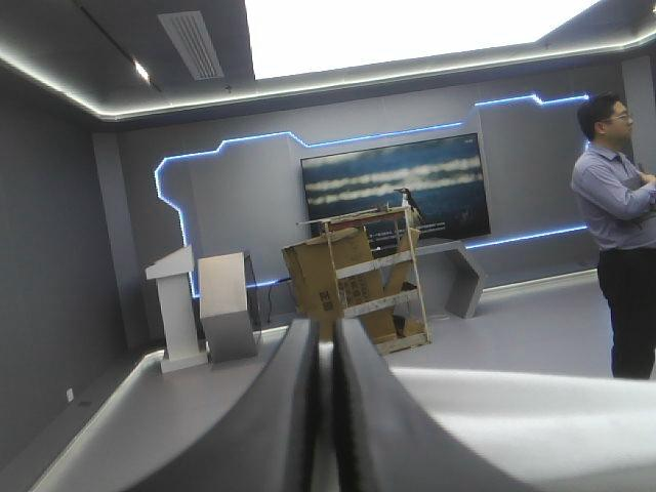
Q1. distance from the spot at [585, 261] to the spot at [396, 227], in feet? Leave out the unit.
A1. 7.8

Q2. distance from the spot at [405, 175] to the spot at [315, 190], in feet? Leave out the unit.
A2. 3.5

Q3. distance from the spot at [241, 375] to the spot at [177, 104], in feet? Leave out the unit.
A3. 10.2

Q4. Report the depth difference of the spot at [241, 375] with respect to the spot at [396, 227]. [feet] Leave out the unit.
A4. -2.8

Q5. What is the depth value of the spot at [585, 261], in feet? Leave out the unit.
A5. 19.0

